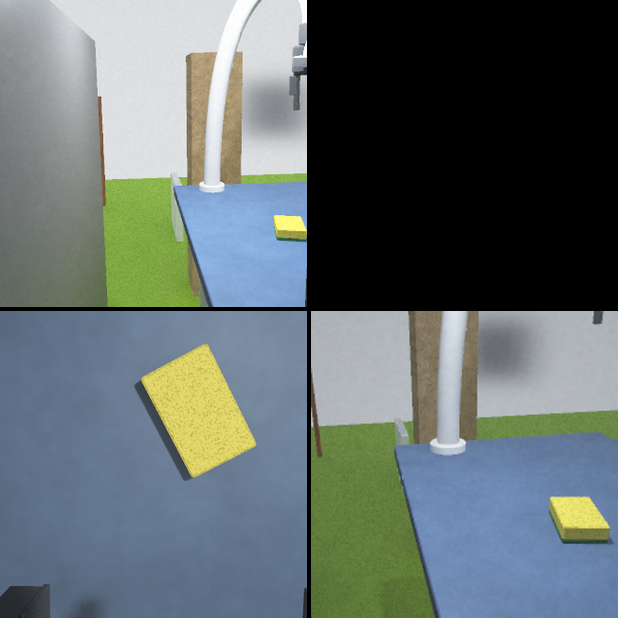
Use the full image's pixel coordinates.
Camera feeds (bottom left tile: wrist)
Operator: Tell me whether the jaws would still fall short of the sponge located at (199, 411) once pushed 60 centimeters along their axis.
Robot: no
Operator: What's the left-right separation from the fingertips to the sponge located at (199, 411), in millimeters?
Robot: Lining my fingers up with the sponge located at (199, 411) takes a sideways move of 24 millimeters right.
